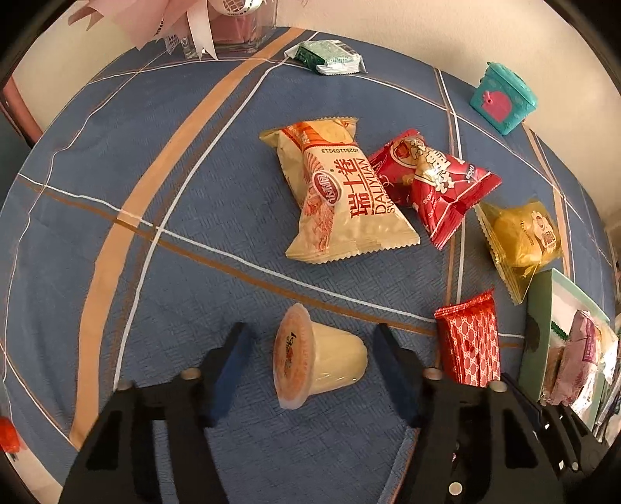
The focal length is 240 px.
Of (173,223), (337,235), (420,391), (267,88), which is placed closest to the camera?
(420,391)

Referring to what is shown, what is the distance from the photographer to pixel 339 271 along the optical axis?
0.133m

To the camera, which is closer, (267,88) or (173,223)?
(173,223)

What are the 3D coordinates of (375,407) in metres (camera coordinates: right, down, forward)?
(0.037, 0.079, 0.113)

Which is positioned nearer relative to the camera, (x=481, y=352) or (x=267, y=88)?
(x=481, y=352)

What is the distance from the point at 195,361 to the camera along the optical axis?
0.111 meters

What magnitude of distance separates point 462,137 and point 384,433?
0.265 m

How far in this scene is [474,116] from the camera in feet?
0.664

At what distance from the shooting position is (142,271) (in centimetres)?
12.1

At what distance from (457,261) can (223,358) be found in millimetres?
155

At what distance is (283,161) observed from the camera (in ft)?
0.446

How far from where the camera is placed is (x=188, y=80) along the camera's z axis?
177 millimetres

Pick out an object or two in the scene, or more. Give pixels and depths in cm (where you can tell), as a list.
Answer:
- green packet (326, 58)
- cream packet (342, 202): 10.3 cm
- jelly cup (322, 357): 8.7 cm
- red bag (431, 182): 11.4 cm

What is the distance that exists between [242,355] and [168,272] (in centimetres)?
6.9

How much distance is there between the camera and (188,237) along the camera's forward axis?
0.130 meters

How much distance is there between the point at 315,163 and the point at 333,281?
64 millimetres

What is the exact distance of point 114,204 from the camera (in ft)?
0.425

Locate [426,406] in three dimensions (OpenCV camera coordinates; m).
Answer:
(0.040, 0.048, 0.065)
